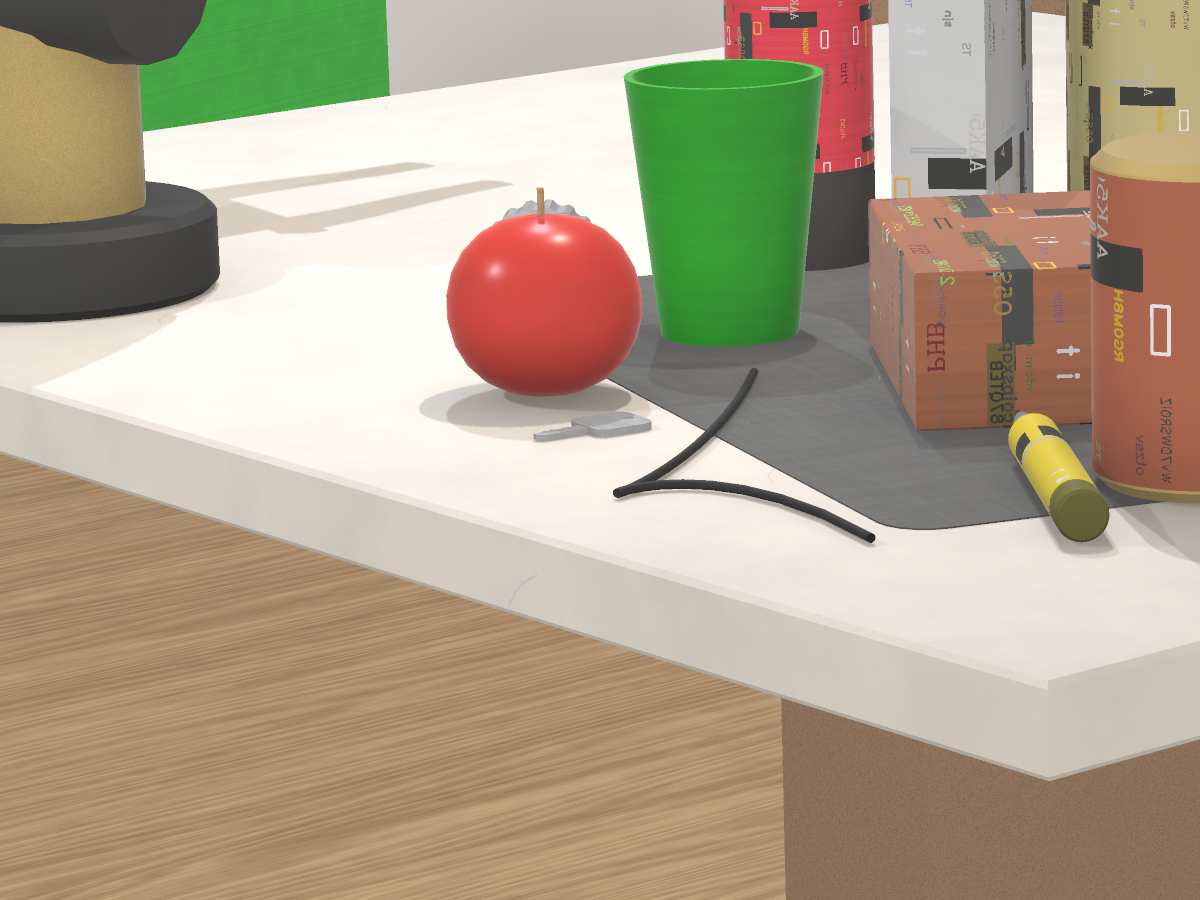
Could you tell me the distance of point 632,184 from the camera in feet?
7.010

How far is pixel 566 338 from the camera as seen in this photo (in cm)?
167.5

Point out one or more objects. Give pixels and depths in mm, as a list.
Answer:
- key (600, 426): 1648 mm
- cup (726, 193): 1764 mm

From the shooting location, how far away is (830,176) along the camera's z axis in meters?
1.916

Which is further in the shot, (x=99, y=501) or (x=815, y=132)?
(x=99, y=501)

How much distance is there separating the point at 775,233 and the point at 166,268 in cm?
26.3

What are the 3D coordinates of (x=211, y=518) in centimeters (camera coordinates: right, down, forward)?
(-13.6, 2.4, 166.7)

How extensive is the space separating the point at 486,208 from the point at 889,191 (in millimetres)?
178

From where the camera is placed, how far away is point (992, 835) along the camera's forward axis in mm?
3051

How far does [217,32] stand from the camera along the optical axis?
7.084 m

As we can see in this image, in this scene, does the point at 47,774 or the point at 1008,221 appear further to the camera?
the point at 47,774

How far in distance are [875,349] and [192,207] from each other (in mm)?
312

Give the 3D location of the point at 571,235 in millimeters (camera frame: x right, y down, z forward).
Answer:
(-10, -76, 1685)

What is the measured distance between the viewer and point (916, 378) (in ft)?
5.352

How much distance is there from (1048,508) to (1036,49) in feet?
3.401

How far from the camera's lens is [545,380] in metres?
1.686

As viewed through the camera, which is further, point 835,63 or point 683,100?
point 835,63

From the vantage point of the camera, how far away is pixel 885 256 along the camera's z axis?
171.2cm
